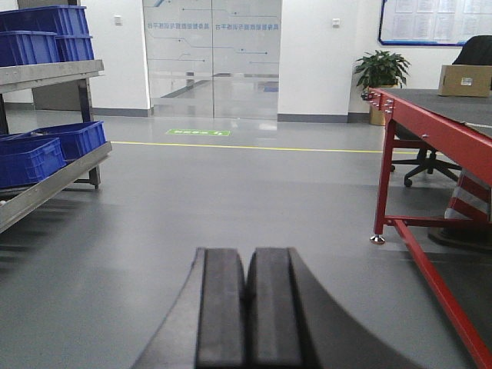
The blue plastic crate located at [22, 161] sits 178.4cm from the camera.
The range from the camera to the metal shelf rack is 163.3cm.
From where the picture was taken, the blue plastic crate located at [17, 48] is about 167.5cm away.
